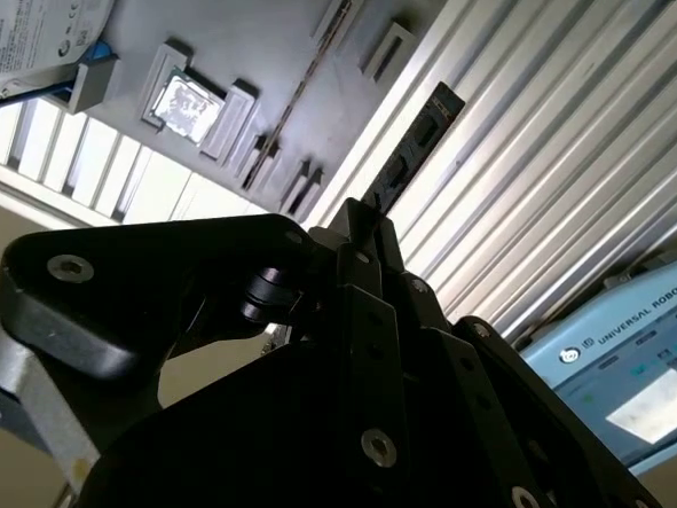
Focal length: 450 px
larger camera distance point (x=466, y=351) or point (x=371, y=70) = point (x=371, y=70)
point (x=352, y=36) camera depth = 11.0 inches
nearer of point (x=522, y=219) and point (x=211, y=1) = point (x=211, y=1)
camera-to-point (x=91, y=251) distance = 3.1 inches
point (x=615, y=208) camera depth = 13.5 inches
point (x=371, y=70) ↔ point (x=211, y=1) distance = 4.2 inches
